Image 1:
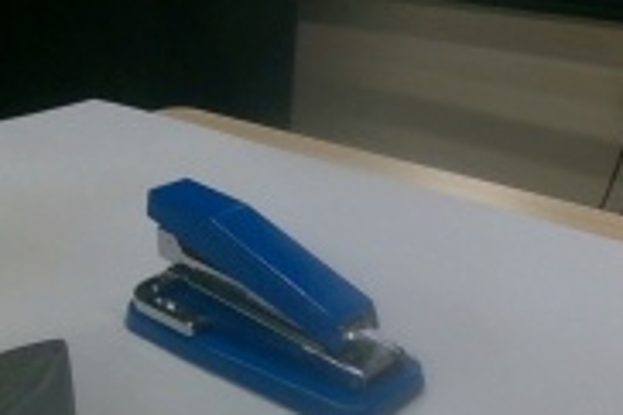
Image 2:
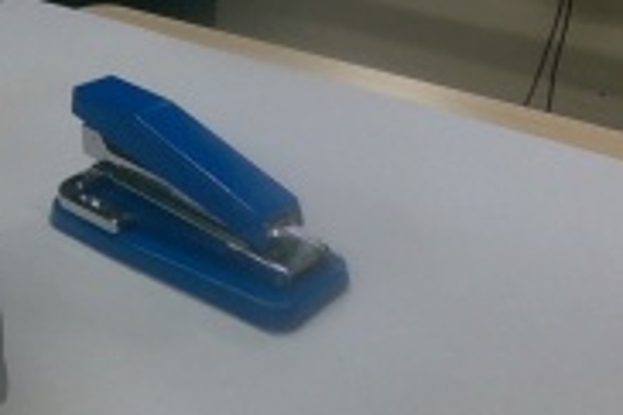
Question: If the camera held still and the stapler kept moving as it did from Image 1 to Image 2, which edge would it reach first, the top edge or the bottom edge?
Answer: the top edge

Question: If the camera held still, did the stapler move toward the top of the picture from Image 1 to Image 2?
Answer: yes

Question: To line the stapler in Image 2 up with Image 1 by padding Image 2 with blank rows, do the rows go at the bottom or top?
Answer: top

